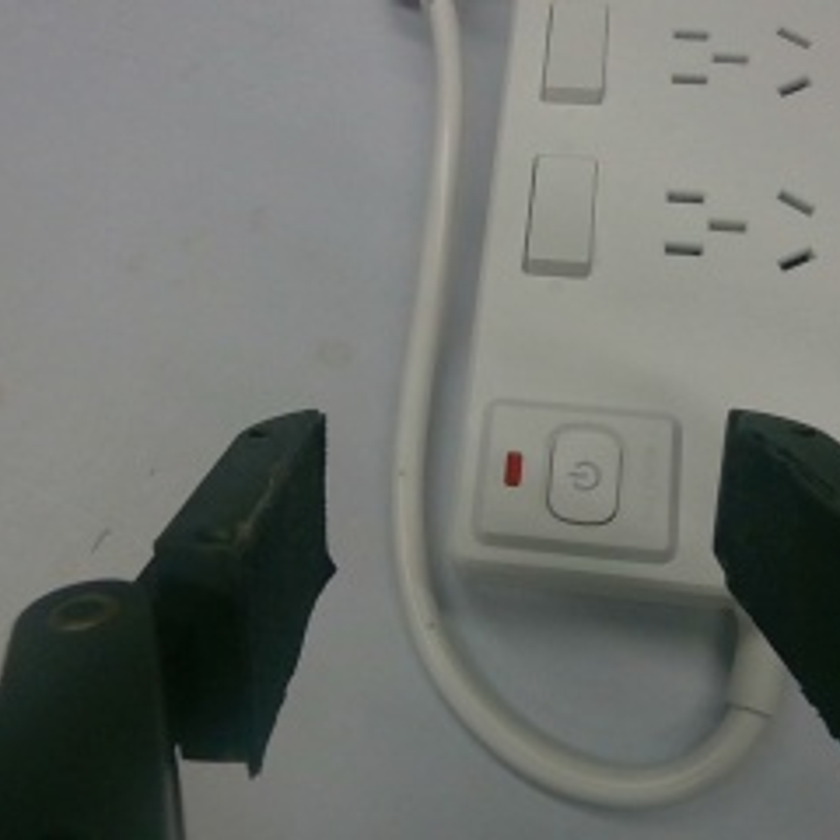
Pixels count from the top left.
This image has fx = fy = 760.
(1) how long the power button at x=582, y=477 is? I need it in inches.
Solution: It's 0.7 inches long.
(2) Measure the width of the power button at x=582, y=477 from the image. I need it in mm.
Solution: I'd put it at 12 millimeters.
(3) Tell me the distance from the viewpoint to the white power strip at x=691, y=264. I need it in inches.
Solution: Its depth is about 6.1 inches.
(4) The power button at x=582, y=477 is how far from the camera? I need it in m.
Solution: 0.142 meters or so.
